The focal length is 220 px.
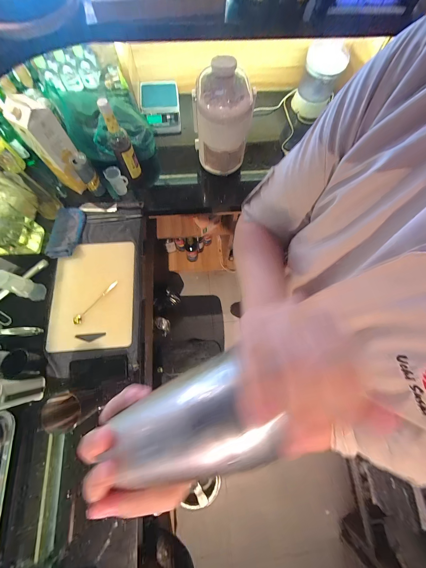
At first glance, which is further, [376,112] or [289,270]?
[289,270]

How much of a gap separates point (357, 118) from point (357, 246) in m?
0.125

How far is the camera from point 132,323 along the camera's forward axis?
0.699 meters

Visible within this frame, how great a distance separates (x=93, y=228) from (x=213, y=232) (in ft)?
1.741

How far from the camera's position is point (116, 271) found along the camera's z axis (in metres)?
0.731

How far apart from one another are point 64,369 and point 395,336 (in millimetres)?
772

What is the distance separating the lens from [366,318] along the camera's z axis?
0.780 ft

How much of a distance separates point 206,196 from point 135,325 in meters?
0.662

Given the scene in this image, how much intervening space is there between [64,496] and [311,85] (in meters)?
1.652

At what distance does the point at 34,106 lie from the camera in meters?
0.598

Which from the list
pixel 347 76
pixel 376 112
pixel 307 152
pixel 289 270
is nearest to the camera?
pixel 376 112

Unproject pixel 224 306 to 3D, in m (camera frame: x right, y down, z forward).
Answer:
(0.081, 0.161, 1.543)

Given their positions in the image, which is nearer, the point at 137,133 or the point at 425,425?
the point at 425,425

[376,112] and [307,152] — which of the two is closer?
[376,112]

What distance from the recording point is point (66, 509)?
0.560 m

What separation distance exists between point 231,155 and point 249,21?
0.327 m

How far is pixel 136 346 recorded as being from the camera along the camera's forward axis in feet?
2.199

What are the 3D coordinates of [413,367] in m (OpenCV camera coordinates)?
(0.191, 0.079, 0.208)

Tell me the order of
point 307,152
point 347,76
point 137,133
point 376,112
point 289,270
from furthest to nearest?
1. point 347,76
2. point 137,133
3. point 289,270
4. point 307,152
5. point 376,112

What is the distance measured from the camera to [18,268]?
2.224 feet

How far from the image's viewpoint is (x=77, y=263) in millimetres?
728

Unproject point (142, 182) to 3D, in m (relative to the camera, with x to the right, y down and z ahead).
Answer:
(-0.271, -0.390, 0.841)

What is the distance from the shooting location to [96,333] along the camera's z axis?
670mm
